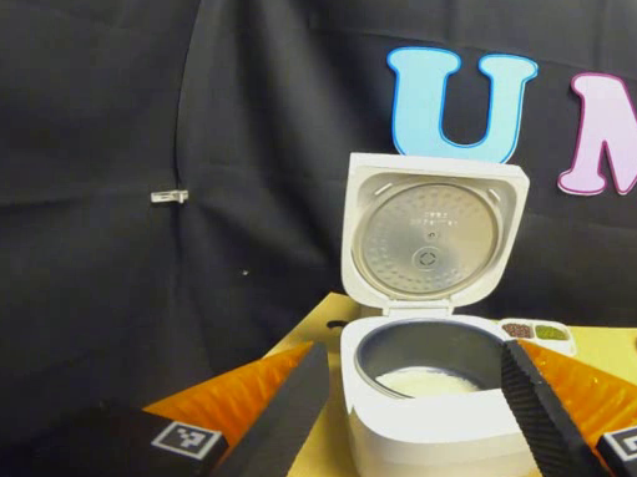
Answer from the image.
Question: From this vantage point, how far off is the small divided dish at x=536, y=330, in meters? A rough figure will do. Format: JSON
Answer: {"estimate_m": 0.74}

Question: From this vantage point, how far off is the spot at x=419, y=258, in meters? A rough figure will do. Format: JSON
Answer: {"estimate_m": 0.55}

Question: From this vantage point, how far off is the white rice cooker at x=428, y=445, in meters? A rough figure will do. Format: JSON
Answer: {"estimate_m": 0.30}

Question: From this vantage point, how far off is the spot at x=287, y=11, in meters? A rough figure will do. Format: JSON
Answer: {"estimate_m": 0.80}

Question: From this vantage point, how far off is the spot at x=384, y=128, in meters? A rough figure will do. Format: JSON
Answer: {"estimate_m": 0.83}

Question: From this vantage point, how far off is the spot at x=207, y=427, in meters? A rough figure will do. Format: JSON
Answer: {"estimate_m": 0.10}

